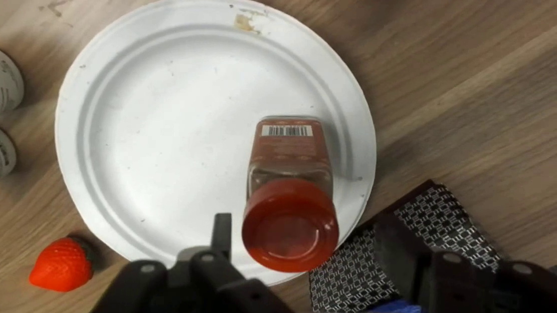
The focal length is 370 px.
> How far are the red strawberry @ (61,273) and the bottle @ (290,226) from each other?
around 20.9 centimetres
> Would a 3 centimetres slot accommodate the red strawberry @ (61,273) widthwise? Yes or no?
no
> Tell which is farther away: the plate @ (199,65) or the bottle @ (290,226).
the plate
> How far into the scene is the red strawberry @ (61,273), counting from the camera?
around 28.9 centimetres
